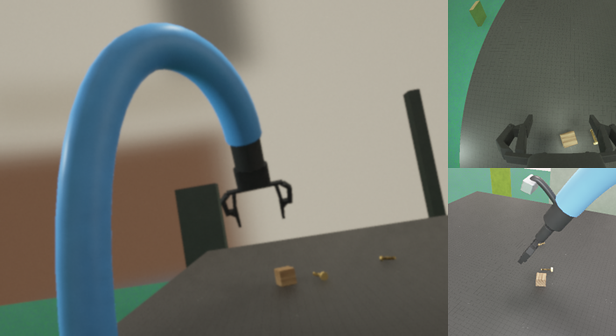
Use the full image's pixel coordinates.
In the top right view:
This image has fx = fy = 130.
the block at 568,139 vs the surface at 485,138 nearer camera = The block at 568,139.
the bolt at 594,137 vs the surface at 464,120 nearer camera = The bolt at 594,137.
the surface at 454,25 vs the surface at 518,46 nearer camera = The surface at 518,46.
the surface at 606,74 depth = 30 cm.
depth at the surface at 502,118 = 29 cm.
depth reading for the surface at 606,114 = 26 cm.
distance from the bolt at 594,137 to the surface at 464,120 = 33 cm.
